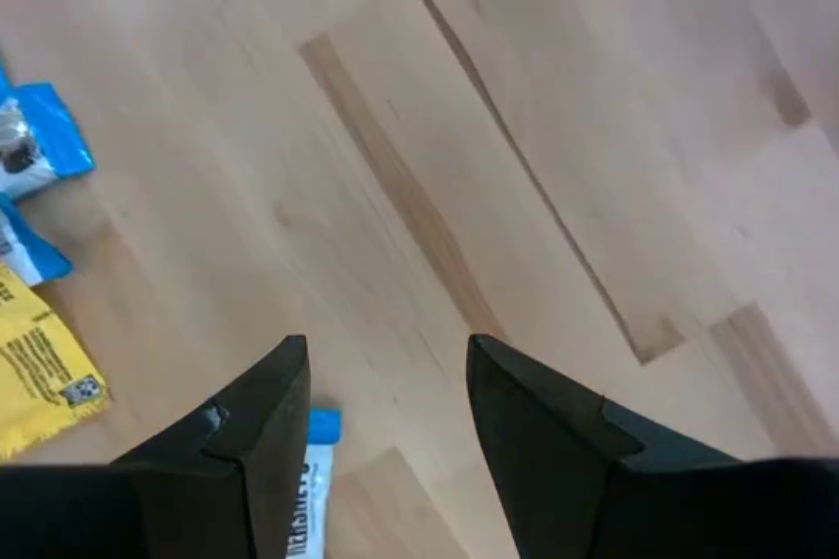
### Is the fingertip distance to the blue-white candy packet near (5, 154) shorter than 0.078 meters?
No.

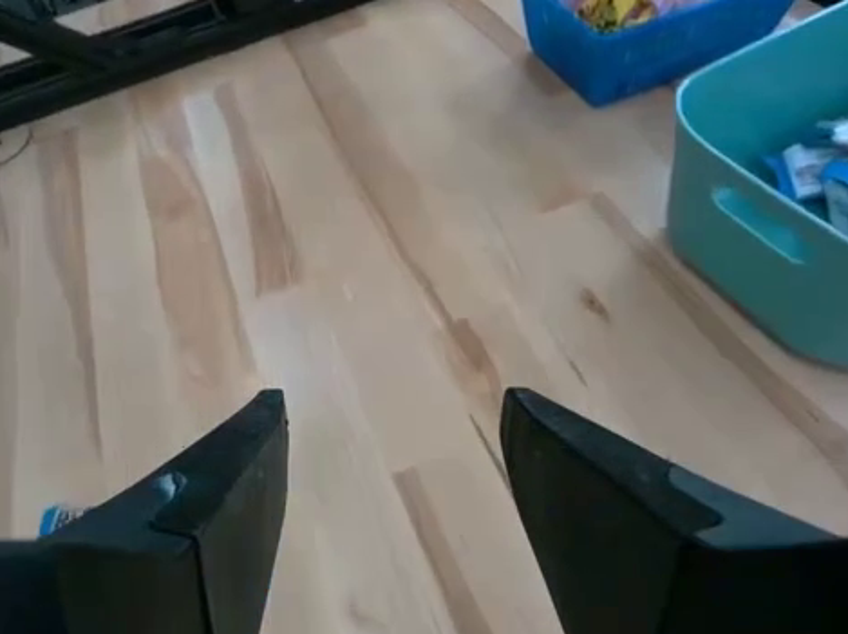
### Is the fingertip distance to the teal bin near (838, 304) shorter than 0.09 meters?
No.

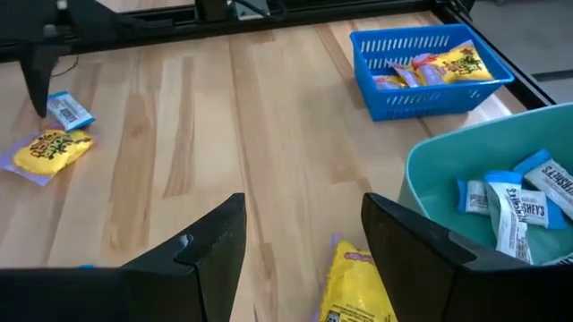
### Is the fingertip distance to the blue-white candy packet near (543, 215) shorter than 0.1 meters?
No.

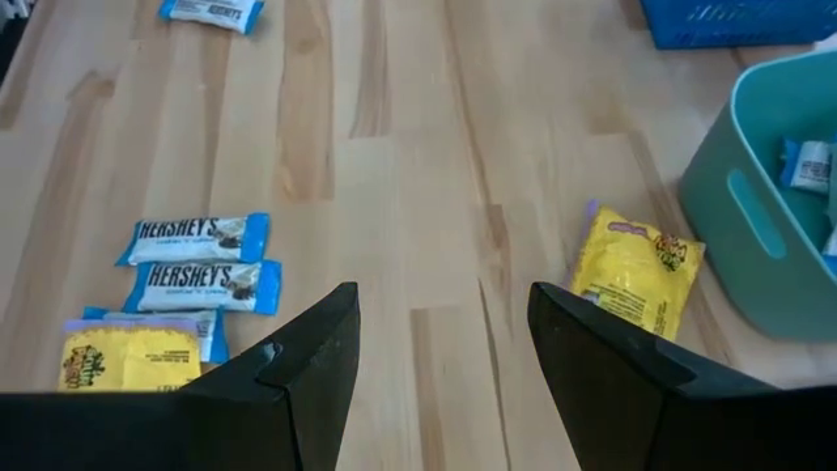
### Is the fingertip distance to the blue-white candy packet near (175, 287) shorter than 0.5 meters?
Yes.

